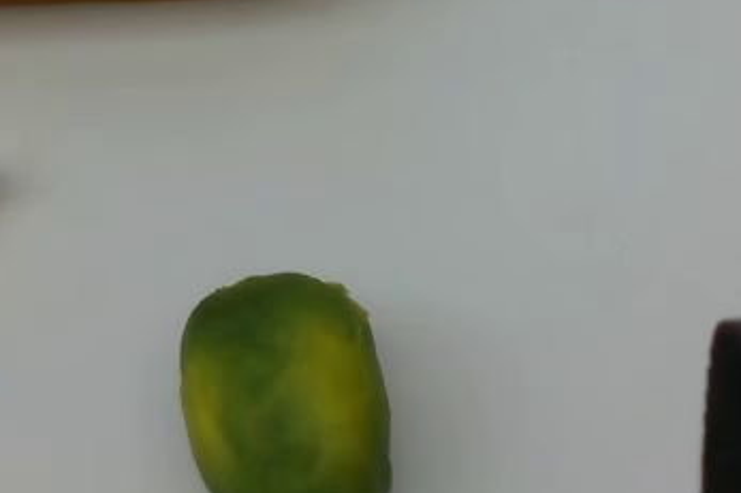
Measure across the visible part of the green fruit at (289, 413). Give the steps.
Real size: about 5.6 cm
Endpoints: (189, 434), (384, 395)
Size in the image = sqrt((384 - 189)^2 + (434 - 395)^2) = 199 px
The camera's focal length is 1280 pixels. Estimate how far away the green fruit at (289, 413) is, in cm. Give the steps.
Distance from the camera = focal length * real size / size in the image = 1280 * 5.6 / 199 = 36.0 cm
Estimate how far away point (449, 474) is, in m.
0.397
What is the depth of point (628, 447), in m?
0.397
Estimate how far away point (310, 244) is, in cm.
46.4
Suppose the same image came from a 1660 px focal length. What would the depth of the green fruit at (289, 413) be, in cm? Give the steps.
Distance from the camera = focal length * real size / size in the image = 1660 * 5.6 / 199 = 46.7 cm
